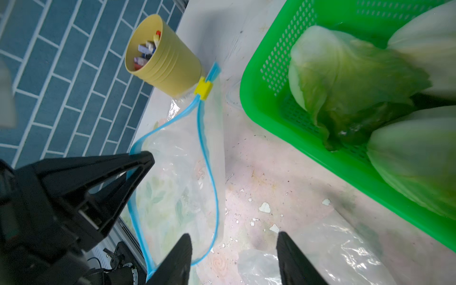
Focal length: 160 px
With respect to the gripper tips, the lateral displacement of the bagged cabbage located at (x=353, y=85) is 5 inches to the right.
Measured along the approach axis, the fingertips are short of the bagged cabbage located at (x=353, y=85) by 5 inches.
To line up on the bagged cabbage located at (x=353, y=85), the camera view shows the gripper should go up.
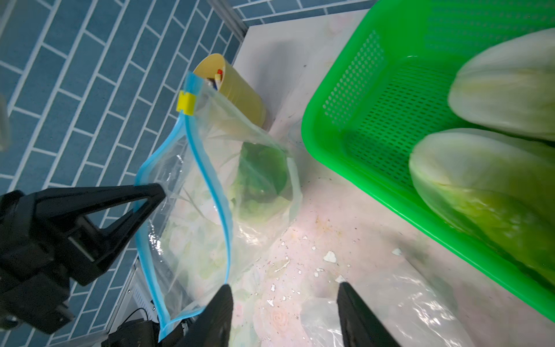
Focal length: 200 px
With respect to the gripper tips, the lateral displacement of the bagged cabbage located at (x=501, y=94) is 9 inches to the right.
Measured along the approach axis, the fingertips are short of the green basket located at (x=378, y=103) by 12 inches.
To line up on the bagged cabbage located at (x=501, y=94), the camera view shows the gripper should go up.
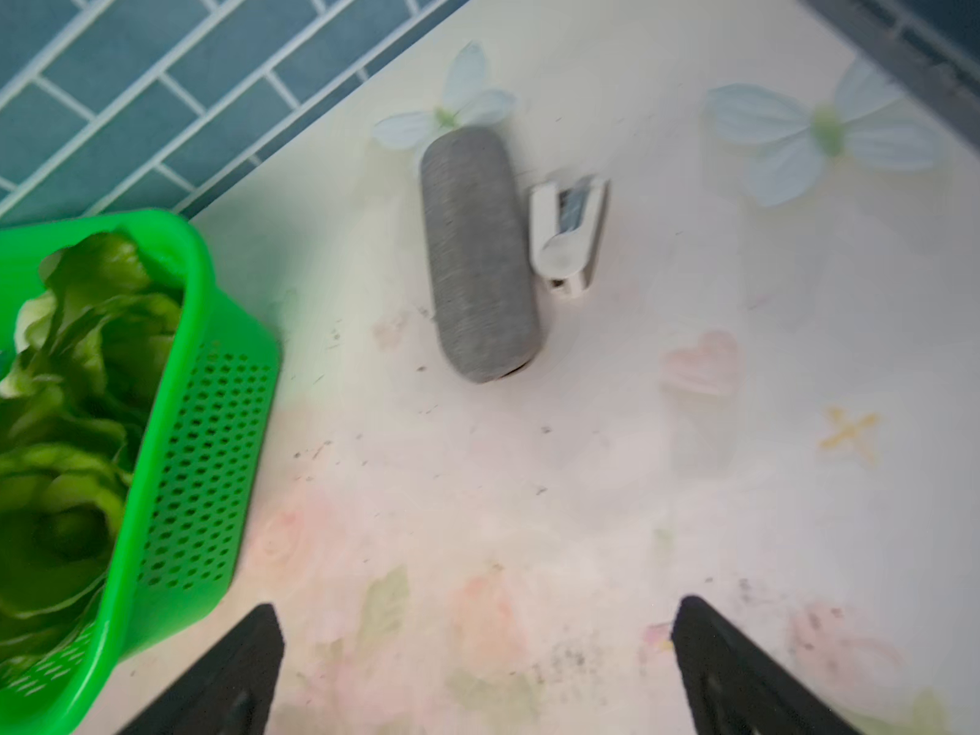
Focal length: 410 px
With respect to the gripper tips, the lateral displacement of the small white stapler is 2 inches to the right.
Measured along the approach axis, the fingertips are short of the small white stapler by 7 inches.
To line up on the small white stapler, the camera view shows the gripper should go up.
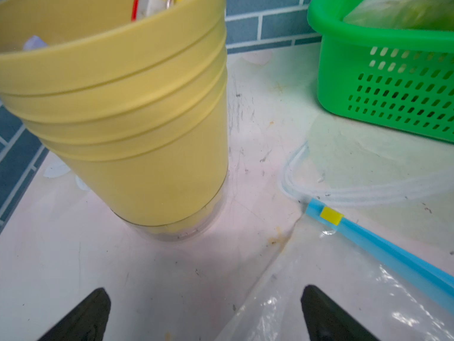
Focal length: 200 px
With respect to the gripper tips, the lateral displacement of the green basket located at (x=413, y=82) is 7 inches to the right.
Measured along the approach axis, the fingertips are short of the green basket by 5 inches.
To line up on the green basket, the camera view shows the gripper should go up.
